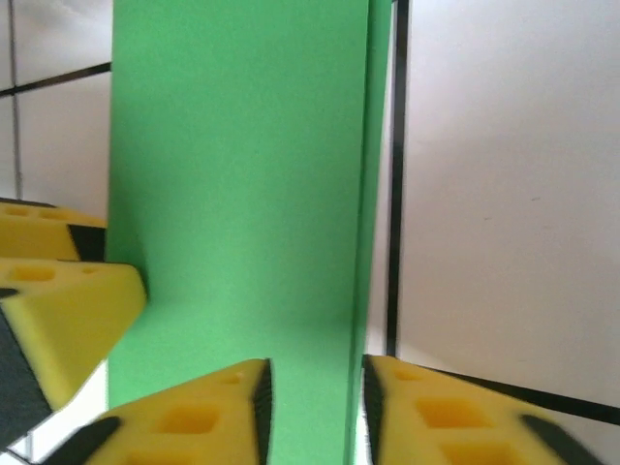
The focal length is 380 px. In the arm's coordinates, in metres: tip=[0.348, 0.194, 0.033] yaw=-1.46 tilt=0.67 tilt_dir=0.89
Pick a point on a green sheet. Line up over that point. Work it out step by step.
Green sheet: pixel (248, 102)
Where the gripper would land: (352, 354)
Gap right in the picture ≈ -0.030 m
Gap up in the picture ≈ 0.077 m
Picture right, in the arm's axes = (cos(yaw), sin(yaw)) = (cos(-1.46), sin(-1.46)) = (0.111, -0.994)
Picture up, in the arm's axes = (-sin(yaw), cos(yaw)) = (0.994, 0.111)
Move = gap right × picture right + gap up × picture up = -0.030 × (0.111, -0.994) + 0.077 × (0.994, 0.111) = (0.073, 0.038) m
New position = tip + move = (0.348, 0.194) + (0.073, 0.038) = (0.421, 0.232) m
Distance to move = √(0.073² + 0.038²) = 0.082 m
Lined up before the move (within 0.02 m)? 0.082 ≥ 0.02, so no
